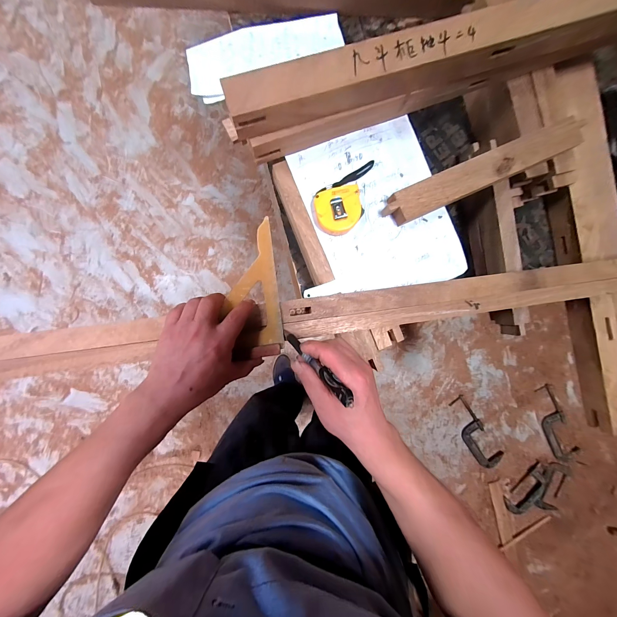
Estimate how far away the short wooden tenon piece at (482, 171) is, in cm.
40.6
